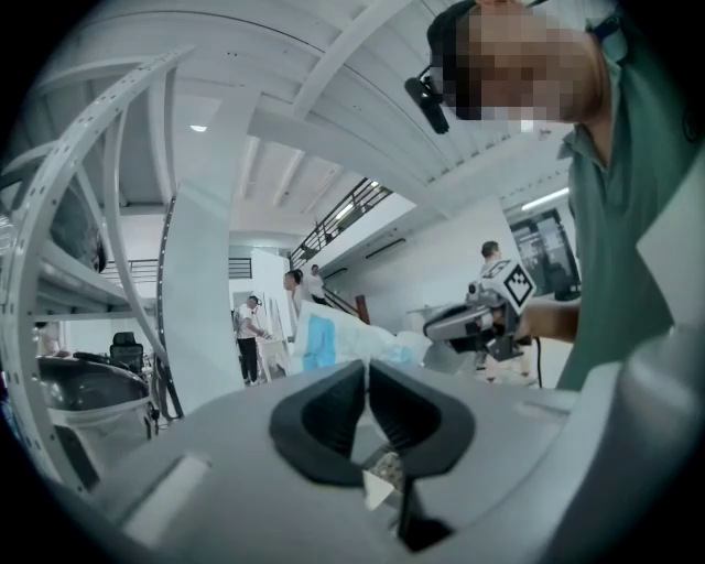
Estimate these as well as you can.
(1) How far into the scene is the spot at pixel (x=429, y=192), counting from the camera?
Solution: 7.5 ft
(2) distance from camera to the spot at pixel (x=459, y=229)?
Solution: 10.1 ft
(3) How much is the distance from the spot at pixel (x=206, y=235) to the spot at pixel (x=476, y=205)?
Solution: 13.1 ft
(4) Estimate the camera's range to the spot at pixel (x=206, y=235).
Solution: 1.4 ft
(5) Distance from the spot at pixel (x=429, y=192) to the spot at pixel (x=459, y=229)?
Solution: 4.4 ft
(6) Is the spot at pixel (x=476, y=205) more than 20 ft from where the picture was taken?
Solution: nope
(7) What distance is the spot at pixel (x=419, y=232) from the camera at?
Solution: 12.2 ft
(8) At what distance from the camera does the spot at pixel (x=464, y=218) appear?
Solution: 9.8 ft
